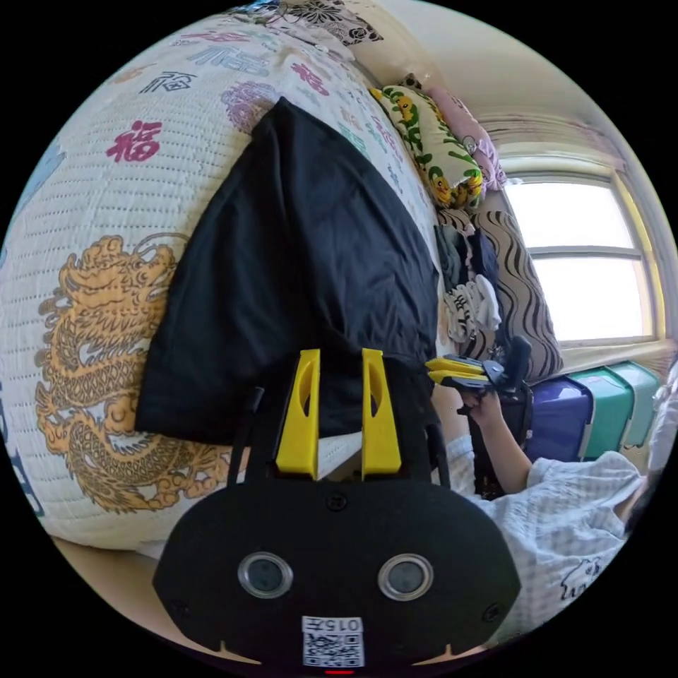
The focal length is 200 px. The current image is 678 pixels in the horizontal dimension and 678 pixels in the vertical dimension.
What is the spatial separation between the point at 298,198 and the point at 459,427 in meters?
0.545

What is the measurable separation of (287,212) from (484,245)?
0.846m

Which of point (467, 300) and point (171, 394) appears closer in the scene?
point (171, 394)

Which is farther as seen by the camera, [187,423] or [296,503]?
[187,423]

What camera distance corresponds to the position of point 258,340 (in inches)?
4.74

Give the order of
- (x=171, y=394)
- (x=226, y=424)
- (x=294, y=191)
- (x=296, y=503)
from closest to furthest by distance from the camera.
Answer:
(x=296, y=503) < (x=171, y=394) < (x=226, y=424) < (x=294, y=191)

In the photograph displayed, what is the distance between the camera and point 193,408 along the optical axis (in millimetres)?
86

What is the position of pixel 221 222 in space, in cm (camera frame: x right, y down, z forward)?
(-7.6, -7.9, 9.8)

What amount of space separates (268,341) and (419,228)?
52.4cm

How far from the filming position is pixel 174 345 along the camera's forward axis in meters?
0.081

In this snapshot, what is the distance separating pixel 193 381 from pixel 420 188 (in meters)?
0.973

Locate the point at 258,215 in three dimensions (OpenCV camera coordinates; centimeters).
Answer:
(-5.9, -9.4, 11.8)

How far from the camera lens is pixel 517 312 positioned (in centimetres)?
74.8

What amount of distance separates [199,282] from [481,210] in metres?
1.427

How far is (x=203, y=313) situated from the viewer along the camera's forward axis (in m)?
0.094

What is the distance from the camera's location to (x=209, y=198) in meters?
0.094

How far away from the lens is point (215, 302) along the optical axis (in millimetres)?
99

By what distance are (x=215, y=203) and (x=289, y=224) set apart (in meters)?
0.060

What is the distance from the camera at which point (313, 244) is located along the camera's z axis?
0.491ft

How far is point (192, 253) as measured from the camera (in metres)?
0.087

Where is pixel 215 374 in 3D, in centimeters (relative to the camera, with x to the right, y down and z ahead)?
(-7.1, 1.6, 9.8)

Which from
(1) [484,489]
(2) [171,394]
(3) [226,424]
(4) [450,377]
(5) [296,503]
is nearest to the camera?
(5) [296,503]

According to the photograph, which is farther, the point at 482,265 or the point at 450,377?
the point at 482,265
